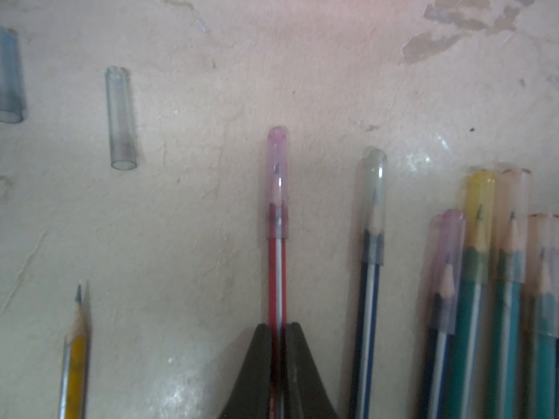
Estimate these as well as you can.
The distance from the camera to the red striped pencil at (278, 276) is 100 mm.
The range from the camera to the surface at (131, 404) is 94 mm.
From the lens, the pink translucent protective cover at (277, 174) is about 109 mm away.
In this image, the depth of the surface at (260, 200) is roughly 109 mm.
